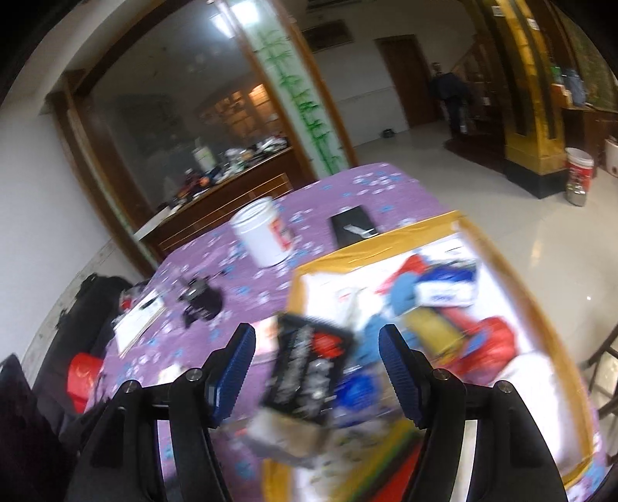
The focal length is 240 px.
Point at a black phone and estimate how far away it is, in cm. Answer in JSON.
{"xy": [353, 228], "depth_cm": 40.9}
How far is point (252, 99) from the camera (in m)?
1.061
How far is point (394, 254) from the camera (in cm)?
29.9
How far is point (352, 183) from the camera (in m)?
0.600
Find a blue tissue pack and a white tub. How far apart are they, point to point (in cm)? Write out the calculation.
Blue tissue pack: pixel (448, 288), depth ≈ 18.3 cm
White tub: pixel (265, 236), depth ≈ 40.5 cm
Difference in the image plane ≈ 21.4 cm
Depth difference = 40.5 - 18.3 = 22.2 cm
Total distance = sqrt(difference in the image plane^2 + depth difference^2) = sqrt(21.4^2 + 22.2^2) = 30.8 cm
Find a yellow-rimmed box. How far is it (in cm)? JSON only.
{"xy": [371, 253], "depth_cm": 30.2}
